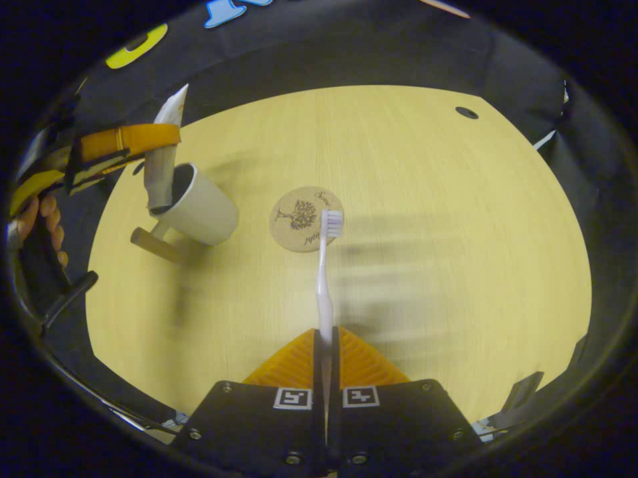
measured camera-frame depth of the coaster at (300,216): 26.0 cm
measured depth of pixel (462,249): 20.5 cm
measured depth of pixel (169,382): 19.3 cm
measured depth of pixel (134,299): 25.7 cm
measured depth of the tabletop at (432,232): 22.2 cm
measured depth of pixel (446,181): 24.7 cm
